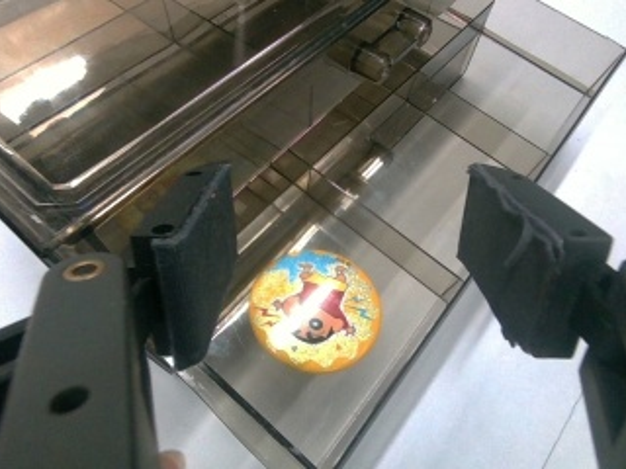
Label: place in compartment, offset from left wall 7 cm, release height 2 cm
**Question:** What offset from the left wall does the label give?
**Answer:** 7 cm

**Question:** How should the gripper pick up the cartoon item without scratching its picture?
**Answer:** Grip it gently by its edges and lift it straight up, keeping the jaws off the printed face.

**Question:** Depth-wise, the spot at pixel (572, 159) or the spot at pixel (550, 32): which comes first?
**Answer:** The spot at pixel (572, 159).

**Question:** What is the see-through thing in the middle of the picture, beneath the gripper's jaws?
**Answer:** It is a smoky, transparent plastic drawer divided into compartments.

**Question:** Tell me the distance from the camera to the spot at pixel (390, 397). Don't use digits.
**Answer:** One hundred sixty-six millimetres.

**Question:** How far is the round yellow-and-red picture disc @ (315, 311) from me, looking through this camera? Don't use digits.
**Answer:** One hundred thirty-six millimetres.

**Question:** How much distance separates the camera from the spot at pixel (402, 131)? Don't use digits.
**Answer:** Two hundred twenty-nine millimetres.

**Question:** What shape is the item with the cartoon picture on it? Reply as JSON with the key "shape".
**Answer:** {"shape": "round"}

